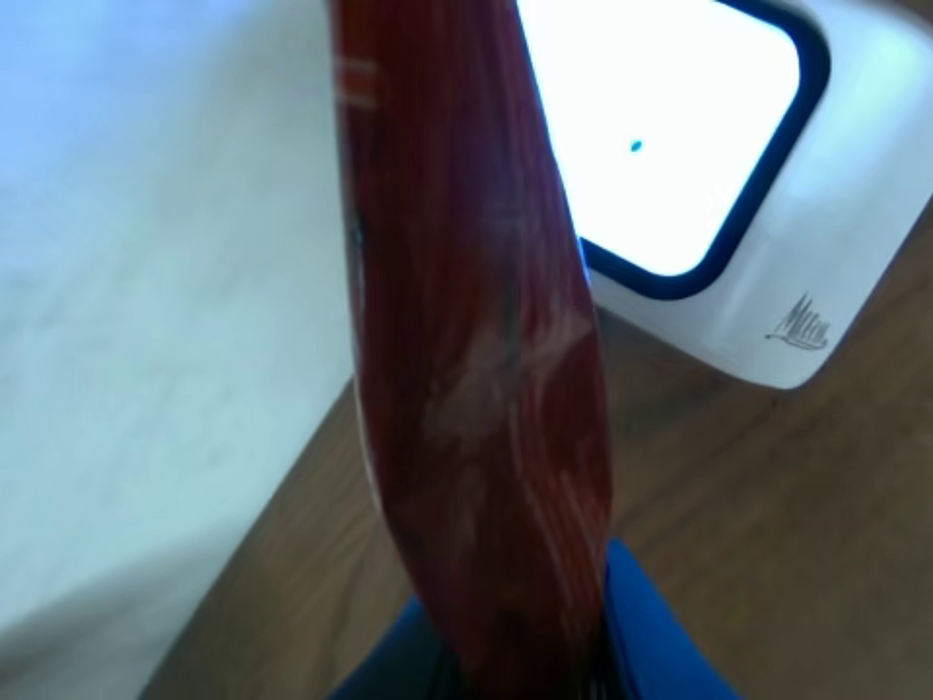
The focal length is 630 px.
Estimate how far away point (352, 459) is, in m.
0.31
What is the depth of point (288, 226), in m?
0.23
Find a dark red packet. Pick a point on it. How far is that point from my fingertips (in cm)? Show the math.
Where the fingertips would meet: pixel (518, 574), depth ≈ 9.5 cm
Dark red packet: pixel (473, 389), depth ≈ 6.2 cm
Ahead = object depth − fingertip depth = 6.2 − 9.5 = -3.3 cm
Right of the fingertips ≈ -0.4 cm
Down from the fingertips ≈ -3.0 cm
Distance = √(ahead² + right² + down²) = √((-3.3)² + (-0.4)² + (-3.0)²) = 4.5 cm
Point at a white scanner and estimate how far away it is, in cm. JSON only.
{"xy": [753, 175], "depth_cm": 14.4}
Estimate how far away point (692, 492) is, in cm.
21.8
